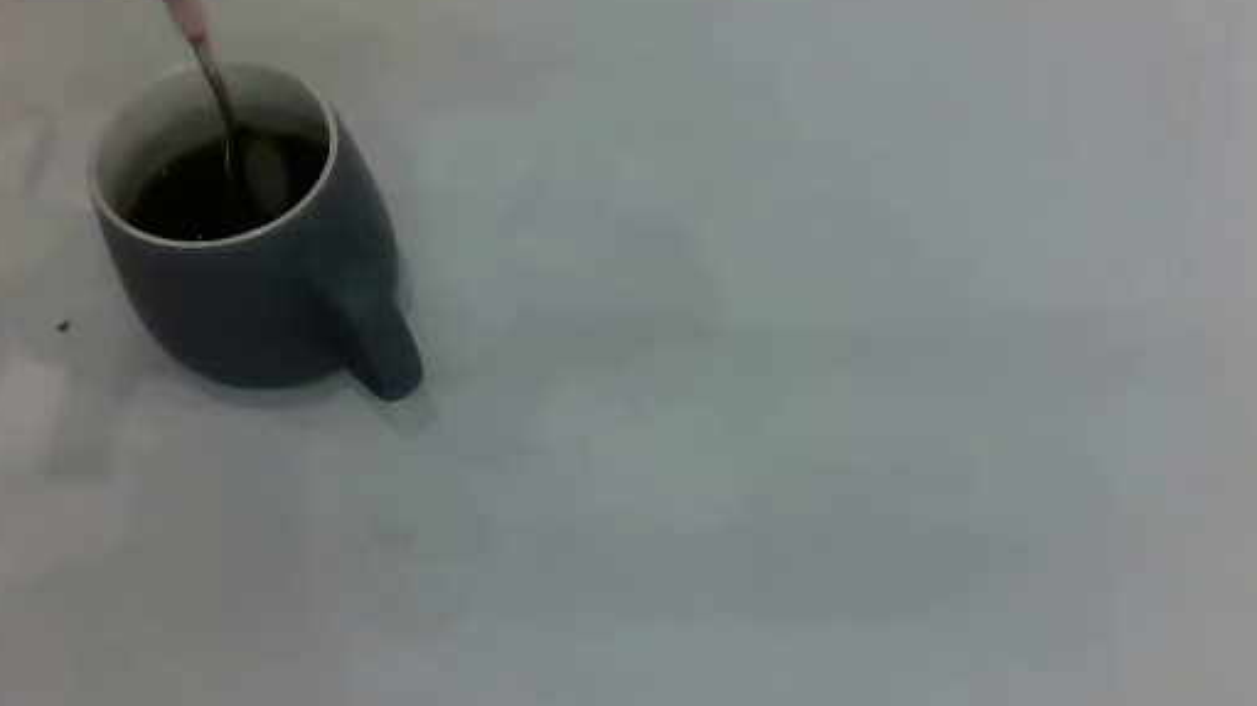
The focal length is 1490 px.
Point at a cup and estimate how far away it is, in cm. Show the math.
Pixel: (286, 303)
Edges: (120, 273), (383, 212)
Apparent size = √((383 − 120)² + (273 − 212)²) = 270 px
Actual size ≈ 9.1 cm
Distance = focal length × actual size ÷ apparent size = 1490 × 9.1 ÷ 270 = 50.2 cm
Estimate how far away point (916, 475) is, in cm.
53.2
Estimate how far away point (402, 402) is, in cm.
54.4
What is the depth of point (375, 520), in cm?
52.0
